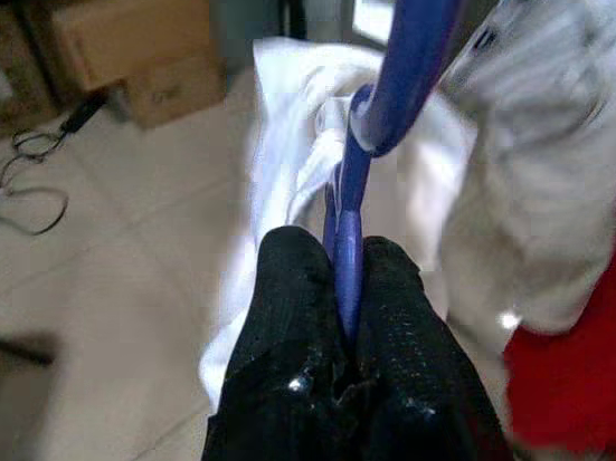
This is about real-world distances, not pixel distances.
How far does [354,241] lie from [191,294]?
966 millimetres

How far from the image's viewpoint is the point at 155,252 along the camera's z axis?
1085 millimetres

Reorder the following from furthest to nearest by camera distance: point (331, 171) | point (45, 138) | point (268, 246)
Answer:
1. point (45, 138)
2. point (331, 171)
3. point (268, 246)

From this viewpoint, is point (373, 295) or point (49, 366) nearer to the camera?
point (373, 295)

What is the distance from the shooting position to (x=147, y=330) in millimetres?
940

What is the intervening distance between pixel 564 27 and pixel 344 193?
0.370 m

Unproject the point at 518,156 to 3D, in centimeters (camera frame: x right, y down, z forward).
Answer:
(20.3, -7.2, 43.4)

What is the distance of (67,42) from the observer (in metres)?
1.169

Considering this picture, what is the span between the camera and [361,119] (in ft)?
0.211

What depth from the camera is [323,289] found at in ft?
0.232

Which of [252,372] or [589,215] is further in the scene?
[589,215]

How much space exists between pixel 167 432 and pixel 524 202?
0.714 meters

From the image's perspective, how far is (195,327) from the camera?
94.2 centimetres

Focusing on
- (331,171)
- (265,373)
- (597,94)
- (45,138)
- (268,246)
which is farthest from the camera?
(45,138)

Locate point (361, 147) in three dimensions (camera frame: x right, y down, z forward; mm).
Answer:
(8, -13, 68)

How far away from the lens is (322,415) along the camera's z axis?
0.058 metres

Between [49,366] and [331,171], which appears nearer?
[331,171]

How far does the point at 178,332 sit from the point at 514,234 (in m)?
0.700

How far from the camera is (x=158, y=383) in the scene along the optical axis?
869 millimetres

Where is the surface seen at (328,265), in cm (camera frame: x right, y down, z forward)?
(0.4, 0.6, 7.8)

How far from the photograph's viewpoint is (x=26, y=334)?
94.4 centimetres

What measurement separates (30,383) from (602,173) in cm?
100.3

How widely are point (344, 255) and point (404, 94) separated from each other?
0.030 m
